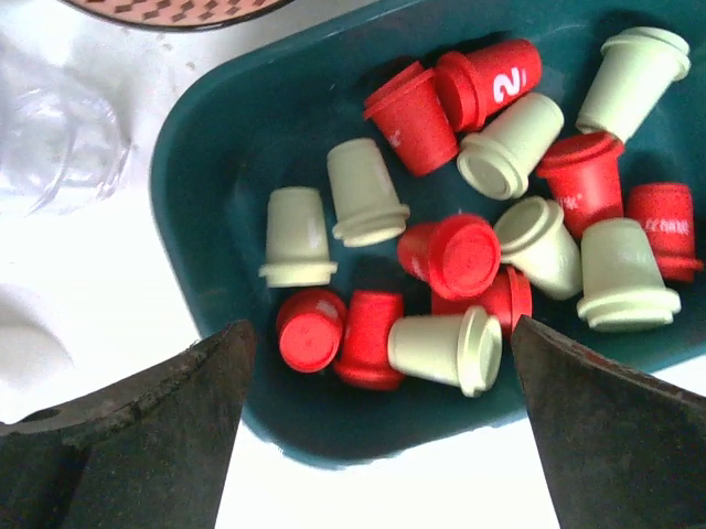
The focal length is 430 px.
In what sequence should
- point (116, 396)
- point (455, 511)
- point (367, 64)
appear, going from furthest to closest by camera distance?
point (455, 511) > point (367, 64) > point (116, 396)

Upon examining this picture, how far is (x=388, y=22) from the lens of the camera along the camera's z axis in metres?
0.157

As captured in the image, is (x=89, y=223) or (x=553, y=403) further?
(x=89, y=223)

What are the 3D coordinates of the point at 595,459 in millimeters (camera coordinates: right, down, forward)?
(52, 41, 92)

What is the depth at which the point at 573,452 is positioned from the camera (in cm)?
10.1

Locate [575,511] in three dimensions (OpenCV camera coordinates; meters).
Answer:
(0.051, 0.057, 0.099)

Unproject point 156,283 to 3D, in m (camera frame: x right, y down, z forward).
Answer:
(-0.105, 0.009, 0.228)

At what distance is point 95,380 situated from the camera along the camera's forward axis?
0.769 feet

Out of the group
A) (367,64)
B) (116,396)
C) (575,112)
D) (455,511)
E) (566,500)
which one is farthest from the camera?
(455,511)

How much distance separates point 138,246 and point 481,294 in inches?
6.89

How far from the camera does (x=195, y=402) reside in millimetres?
96

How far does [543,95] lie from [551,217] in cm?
5.5

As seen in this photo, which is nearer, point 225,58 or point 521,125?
point 521,125

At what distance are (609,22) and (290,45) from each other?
0.154 meters

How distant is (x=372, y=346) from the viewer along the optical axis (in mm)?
197

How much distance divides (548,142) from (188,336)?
203mm

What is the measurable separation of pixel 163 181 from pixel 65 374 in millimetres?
138

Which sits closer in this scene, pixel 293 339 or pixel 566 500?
pixel 566 500

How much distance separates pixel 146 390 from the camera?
3.27 inches

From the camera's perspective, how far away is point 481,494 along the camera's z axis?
0.787ft

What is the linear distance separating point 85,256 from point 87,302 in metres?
0.025

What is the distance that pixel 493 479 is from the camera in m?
0.239

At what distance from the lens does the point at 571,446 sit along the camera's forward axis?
3.98 inches
